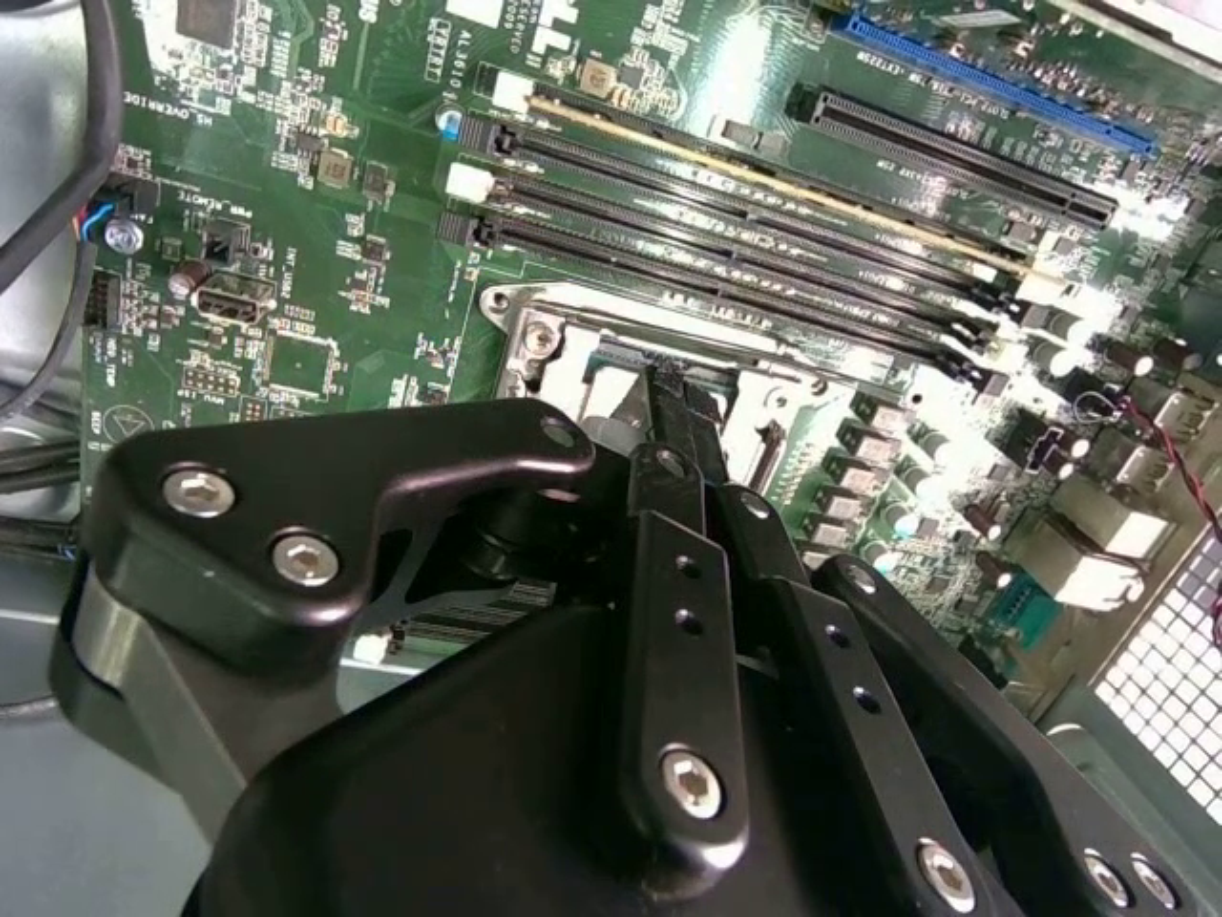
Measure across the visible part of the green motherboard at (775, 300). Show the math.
Physical span ≈ 29.0 cm
Edge pixels: (107, 239), (1170, 337)
Span in the image = √((1170 - 107)² + (337 - 239)²) = 1068 px
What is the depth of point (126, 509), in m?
0.069
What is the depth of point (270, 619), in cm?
6.7
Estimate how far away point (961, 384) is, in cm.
22.5
